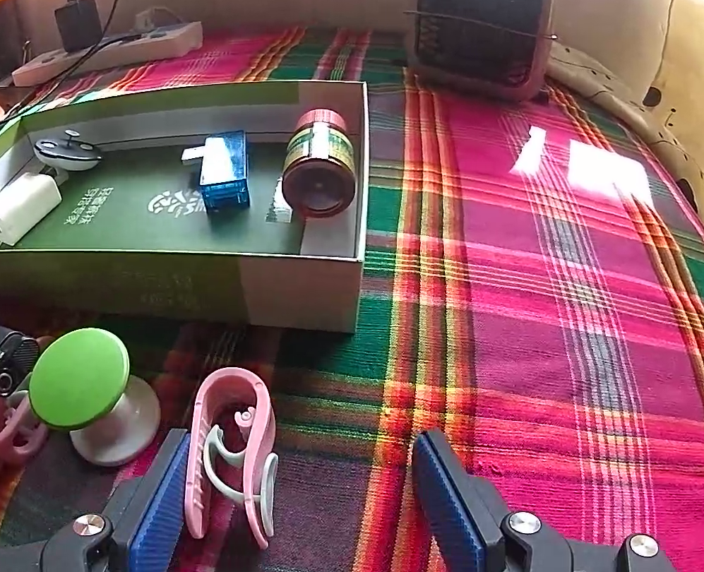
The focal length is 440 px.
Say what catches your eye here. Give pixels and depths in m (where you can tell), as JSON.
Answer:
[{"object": "plaid worktop", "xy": [552, 308], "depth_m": 0.169}, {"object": "green box", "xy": [135, 283], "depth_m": 0.138}, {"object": "pink clip", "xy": [231, 453]}]

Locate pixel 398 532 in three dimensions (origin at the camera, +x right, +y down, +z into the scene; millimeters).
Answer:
(15, 68, 107)

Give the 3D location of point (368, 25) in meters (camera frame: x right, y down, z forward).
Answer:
(0.029, -0.323, 0.468)

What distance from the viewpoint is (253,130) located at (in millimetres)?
245

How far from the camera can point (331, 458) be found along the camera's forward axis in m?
0.12

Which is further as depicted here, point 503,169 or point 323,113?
point 503,169

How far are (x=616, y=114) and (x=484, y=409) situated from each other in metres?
0.38

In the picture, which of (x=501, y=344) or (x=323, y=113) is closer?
(x=501, y=344)

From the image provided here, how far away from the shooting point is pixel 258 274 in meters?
0.13

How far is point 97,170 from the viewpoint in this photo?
0.23m

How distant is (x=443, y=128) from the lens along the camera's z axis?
278mm

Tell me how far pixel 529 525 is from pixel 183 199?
20.2 cm

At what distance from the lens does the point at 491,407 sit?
0.447ft

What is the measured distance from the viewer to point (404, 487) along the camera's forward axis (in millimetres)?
117

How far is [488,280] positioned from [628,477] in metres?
0.10

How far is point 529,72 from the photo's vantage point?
0.968 feet

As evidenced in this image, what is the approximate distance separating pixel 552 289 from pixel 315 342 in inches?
4.17

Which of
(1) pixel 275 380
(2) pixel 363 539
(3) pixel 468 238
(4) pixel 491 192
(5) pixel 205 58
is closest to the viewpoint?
(2) pixel 363 539
